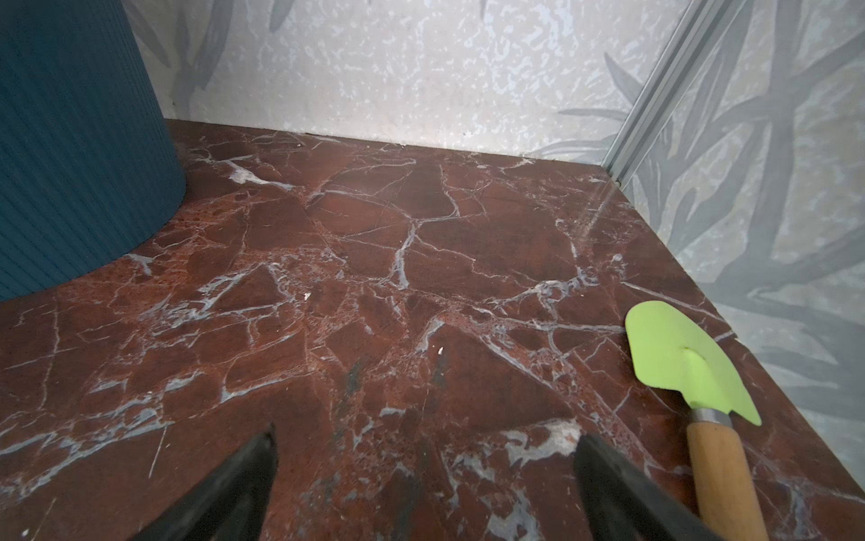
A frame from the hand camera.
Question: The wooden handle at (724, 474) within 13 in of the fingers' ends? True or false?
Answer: True.

